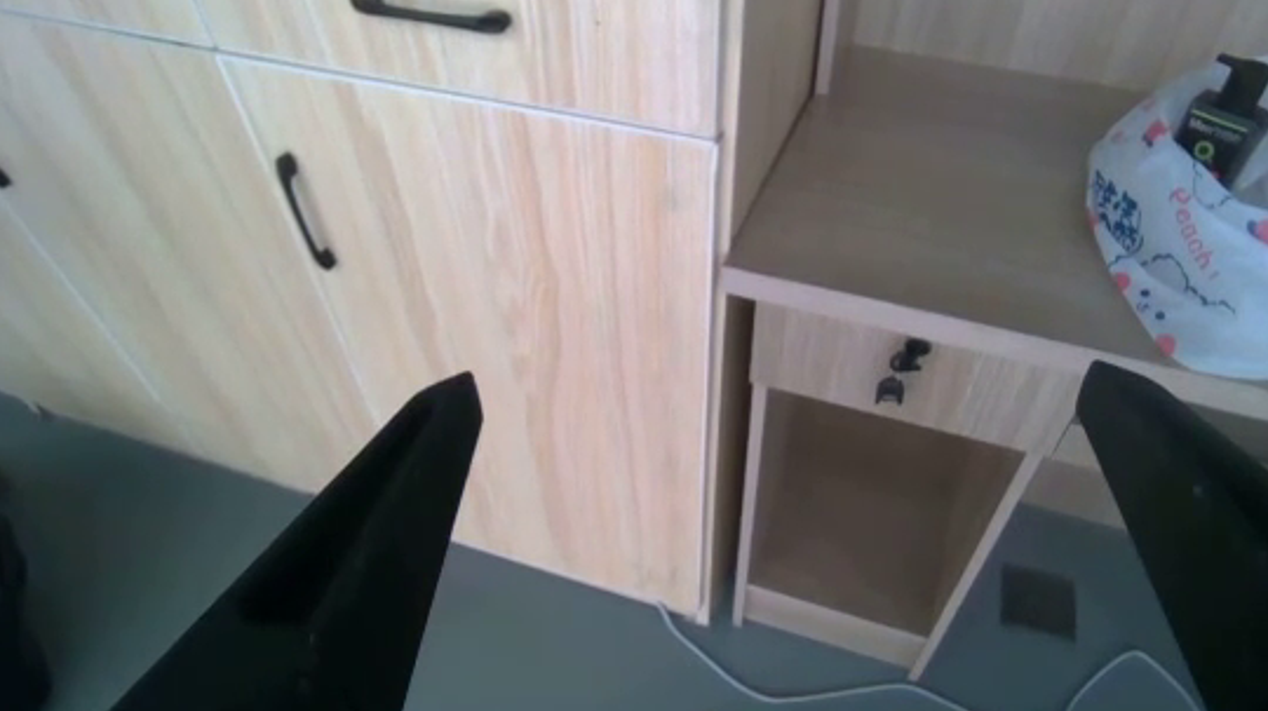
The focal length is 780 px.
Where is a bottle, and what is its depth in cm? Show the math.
Location: (1224, 127)
Endpoints: (1197, 96), (1262, 134)
Span in pixels = sqrt((1262 - 1197)^2 + (134 - 96)^2) = 75 px
True span: about 5.8 cm
Depth = focal length * true span / span in pixels = 780 * 5.8 / 75 = 60.3 cm
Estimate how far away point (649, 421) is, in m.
0.786
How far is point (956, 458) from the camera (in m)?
1.151
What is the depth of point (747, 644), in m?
1.101
